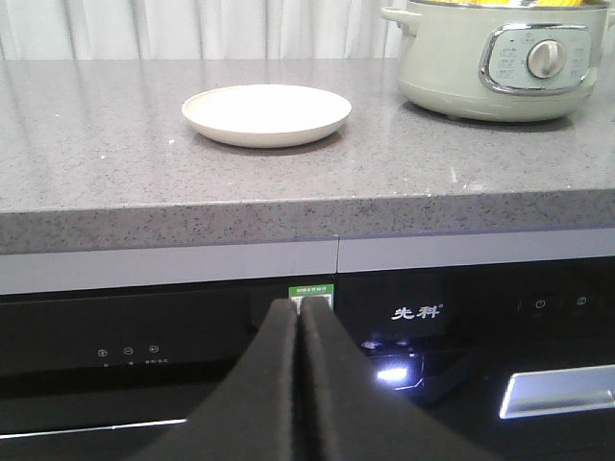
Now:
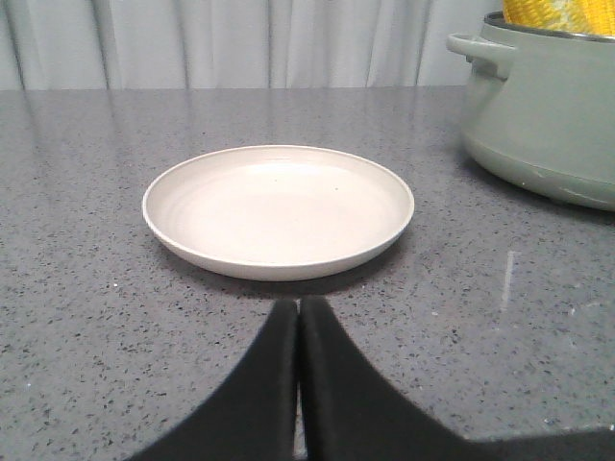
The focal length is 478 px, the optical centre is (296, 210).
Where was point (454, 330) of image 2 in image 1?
[361, 166]
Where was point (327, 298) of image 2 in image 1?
[292, 155]
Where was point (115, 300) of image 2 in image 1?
[170, 155]
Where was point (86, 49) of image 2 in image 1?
[125, 28]
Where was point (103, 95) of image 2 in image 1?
[137, 63]
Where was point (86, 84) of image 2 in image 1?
[123, 56]
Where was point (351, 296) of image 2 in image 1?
[306, 155]
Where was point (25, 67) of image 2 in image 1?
[77, 42]
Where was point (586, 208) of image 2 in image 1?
[469, 121]
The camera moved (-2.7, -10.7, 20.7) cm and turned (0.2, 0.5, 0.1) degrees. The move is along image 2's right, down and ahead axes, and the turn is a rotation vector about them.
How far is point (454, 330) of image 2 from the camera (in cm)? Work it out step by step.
In image 1: (361, 166)
Lens distortion: small
With the camera's turn undone = (361, 166) rotated by (-0.2, -0.5, -0.1) degrees = (357, 168)
Disparity in y = 168 - 330 = -162 px
Pixels from centre = 168 - 210 = -42 px
Depth = (focal length × move down - pixels from centre × move ahead) / disparity = (478 × (-10.7) - (-42) × 20.7) / (-162) = (-5114.6 - (-869.4)) / (-162) = -4245.2 / (-162) = 26.2 cm
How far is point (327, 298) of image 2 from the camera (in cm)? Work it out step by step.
In image 1: (292, 155)
Lens distortion: small
With the camera's turn undone = (292, 155) rotated by (-0.2, -0.5, -0.1) degrees = (288, 157)
Disparity in y = 157 - 298 = -141 px
Pixels from centre = 157 - 210 = -53 px
Depth = (focal length × move down - pixels from centre × move ahead) / disparity = (478 × (-10.7) - (-53) × 20.7) / (-141) = (-5114.6 - (-1097.1)) / (-141) = -4017.5 / (-141) = 28.5 cm
